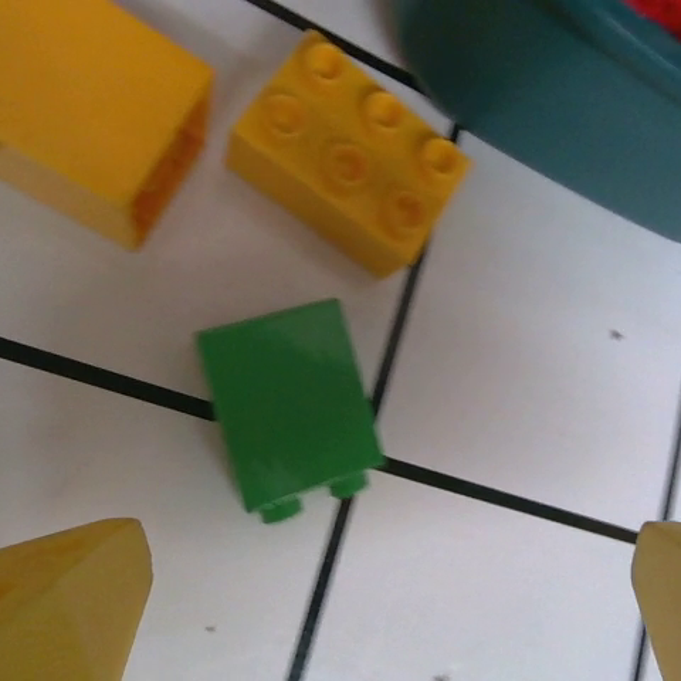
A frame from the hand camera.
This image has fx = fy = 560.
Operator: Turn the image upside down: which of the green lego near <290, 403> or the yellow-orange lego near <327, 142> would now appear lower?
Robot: The yellow-orange lego
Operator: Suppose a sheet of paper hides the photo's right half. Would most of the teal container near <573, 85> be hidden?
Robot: Yes
